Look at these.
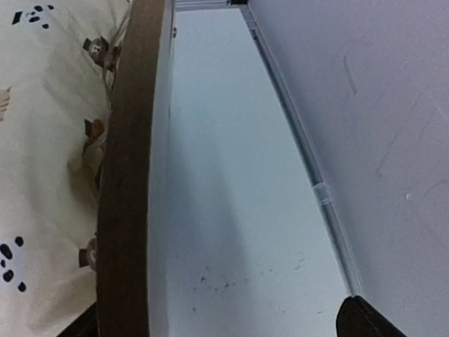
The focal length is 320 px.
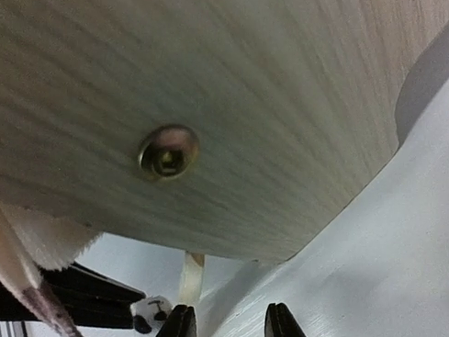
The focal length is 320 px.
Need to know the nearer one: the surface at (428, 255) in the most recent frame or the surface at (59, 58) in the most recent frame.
surface at (59, 58) in the most recent frame

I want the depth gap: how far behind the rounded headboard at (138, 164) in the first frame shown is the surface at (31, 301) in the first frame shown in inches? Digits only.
2.8

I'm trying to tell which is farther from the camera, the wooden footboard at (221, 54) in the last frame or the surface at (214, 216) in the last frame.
surface at (214, 216) in the last frame

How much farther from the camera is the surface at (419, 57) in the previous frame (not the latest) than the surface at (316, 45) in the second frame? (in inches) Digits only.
6.5

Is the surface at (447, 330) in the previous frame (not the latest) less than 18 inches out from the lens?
Yes

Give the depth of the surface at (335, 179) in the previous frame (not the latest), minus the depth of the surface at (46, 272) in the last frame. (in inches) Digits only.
11.7

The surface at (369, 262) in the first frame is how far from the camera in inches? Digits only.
13.3

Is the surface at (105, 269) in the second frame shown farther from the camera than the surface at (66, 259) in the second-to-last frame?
Yes

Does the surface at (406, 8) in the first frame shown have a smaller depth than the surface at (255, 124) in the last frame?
No

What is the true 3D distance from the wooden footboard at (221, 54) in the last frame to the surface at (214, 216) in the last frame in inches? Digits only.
1.7

